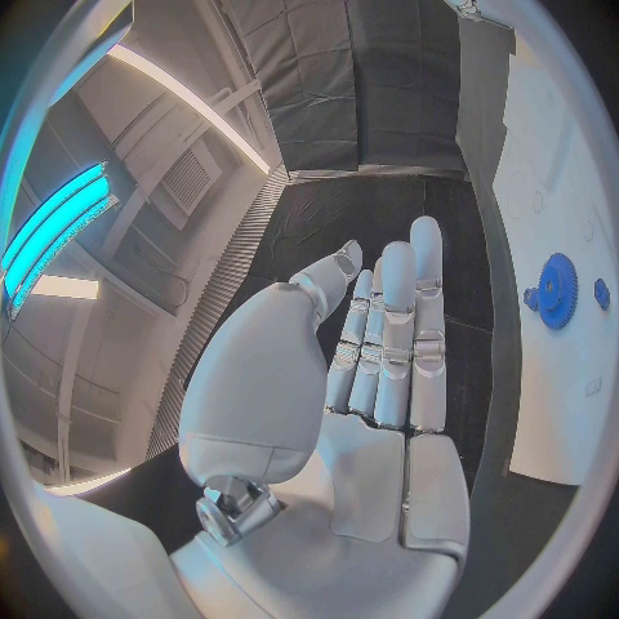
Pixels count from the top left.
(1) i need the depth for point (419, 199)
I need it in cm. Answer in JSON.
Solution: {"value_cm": 90.0}
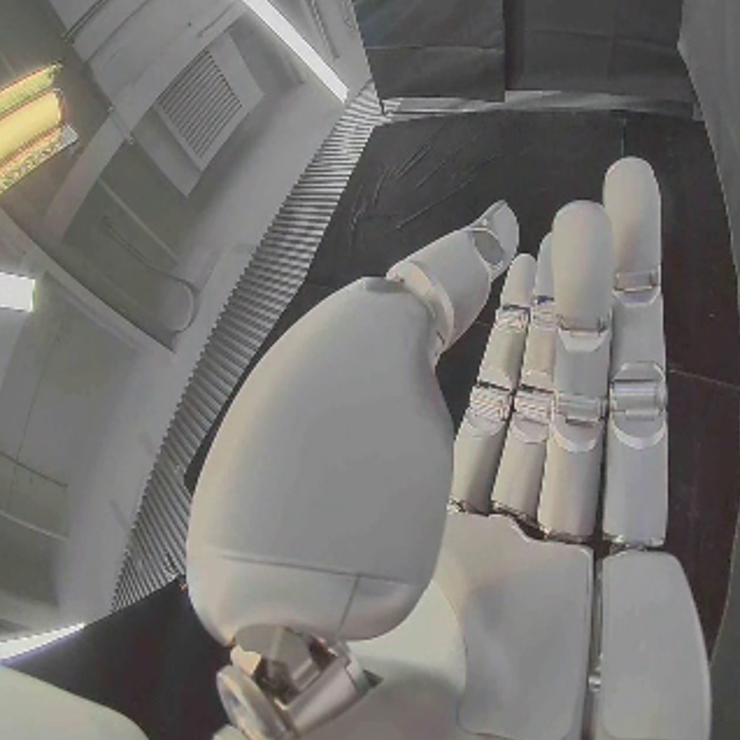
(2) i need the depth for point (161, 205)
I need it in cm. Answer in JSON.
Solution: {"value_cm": 153.8}
